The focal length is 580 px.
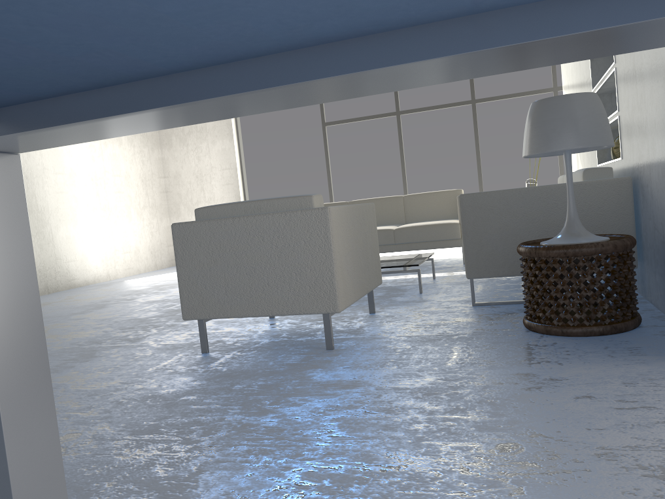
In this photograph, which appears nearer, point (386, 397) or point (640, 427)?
point (640, 427)

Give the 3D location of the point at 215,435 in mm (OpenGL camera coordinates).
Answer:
(-320, -507, -1585)

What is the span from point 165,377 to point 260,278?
1.80 ft

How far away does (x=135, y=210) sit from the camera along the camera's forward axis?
779 centimetres

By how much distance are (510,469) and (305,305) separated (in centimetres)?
132

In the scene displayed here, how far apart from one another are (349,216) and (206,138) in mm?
6081

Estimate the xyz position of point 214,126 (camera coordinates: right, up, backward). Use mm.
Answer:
(-1665, 1730, -8162)

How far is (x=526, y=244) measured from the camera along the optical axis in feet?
7.78

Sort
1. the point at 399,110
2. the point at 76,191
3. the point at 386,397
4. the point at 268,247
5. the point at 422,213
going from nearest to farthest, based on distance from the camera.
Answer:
1. the point at 386,397
2. the point at 268,247
3. the point at 422,213
4. the point at 76,191
5. the point at 399,110

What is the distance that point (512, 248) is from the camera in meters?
2.91

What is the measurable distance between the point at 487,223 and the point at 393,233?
2203 mm

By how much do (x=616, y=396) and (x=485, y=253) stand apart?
1439 millimetres

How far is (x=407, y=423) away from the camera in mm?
1525

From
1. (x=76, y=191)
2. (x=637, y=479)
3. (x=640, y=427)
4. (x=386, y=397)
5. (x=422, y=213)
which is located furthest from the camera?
(x=76, y=191)

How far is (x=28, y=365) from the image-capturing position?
2.96 ft

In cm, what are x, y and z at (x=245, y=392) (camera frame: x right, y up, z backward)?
(-29, -48, -195)

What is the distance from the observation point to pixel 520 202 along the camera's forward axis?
2.87 m

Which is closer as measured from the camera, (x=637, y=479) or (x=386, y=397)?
(x=637, y=479)

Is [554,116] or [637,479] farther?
[554,116]

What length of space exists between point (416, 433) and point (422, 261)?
2336 millimetres

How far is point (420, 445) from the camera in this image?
1.38 meters

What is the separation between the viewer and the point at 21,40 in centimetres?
51

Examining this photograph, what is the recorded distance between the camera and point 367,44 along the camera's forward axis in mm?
604
